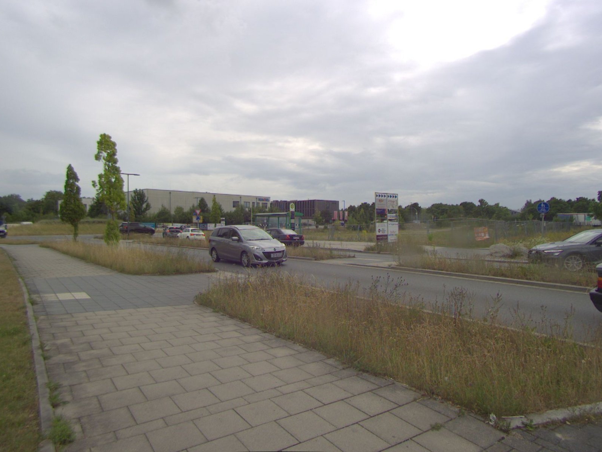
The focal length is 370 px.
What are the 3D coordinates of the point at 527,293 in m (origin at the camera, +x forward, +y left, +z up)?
(8.33, -4.93, -1.43)

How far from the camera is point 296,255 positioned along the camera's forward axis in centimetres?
1700

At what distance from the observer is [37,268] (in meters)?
12.2

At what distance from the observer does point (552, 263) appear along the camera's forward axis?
9688 millimetres

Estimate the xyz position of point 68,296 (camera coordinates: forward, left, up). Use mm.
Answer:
(7468, 4837, -1398)

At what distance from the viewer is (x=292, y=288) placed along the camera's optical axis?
7629 millimetres

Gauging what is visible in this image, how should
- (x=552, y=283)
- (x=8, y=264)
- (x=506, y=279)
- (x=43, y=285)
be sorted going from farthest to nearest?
(x=8, y=264)
(x=506, y=279)
(x=552, y=283)
(x=43, y=285)

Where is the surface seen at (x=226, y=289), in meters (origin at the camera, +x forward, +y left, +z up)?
(7.45, 1.52, -1.24)

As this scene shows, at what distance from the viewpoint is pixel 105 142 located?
18.6m

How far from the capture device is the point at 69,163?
27.0 metres

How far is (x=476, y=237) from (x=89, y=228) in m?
46.3

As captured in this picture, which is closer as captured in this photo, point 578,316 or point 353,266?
point 578,316

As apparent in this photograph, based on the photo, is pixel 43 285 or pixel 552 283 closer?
pixel 43 285

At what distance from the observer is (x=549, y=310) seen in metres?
6.96

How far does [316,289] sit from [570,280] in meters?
4.65

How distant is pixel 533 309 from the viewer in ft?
23.3

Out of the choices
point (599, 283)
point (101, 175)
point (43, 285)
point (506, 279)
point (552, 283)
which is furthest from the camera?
point (101, 175)

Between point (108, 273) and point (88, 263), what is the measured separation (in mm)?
3748

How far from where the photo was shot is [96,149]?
58.8 ft

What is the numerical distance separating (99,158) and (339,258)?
42.0ft

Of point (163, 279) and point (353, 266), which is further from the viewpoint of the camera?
point (353, 266)

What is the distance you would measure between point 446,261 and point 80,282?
1077cm

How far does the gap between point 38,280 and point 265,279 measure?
6044mm
